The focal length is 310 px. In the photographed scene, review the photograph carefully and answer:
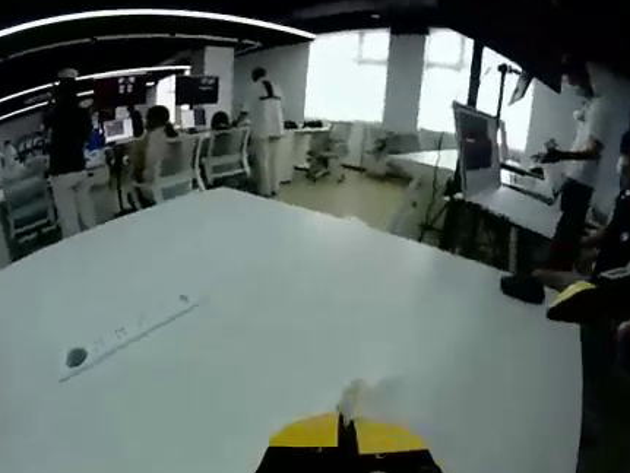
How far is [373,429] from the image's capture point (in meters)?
0.085

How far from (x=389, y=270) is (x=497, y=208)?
34.8 cm

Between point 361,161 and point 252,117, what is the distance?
2223 mm

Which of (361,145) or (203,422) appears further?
(361,145)

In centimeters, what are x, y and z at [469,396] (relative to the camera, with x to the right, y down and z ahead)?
(18.1, 18.7, 29.6)

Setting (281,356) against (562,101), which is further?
(562,101)

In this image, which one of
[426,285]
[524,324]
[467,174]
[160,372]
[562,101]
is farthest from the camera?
[562,101]

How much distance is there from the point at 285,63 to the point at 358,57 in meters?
1.628

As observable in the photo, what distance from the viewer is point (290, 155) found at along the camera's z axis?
4.363 m

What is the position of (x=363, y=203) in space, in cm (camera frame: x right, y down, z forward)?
(57.2, -39.9, 367.4)

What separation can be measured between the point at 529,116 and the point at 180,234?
177.28 inches

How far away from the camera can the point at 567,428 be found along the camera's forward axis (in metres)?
0.221

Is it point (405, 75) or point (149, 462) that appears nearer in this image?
point (149, 462)

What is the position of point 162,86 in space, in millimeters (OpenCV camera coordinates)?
(-3444, -3417, 5766)

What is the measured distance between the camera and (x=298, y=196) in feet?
12.673

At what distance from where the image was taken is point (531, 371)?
0.318 metres

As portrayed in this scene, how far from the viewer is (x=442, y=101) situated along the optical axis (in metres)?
4.215

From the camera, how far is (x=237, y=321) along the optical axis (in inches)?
16.97

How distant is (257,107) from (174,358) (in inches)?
134.71

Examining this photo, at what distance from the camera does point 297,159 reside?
4.795 metres

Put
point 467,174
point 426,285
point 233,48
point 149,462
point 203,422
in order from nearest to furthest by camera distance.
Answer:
point 149,462 → point 203,422 → point 426,285 → point 467,174 → point 233,48

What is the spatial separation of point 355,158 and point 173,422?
5099 mm

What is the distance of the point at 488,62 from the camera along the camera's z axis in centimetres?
347.9
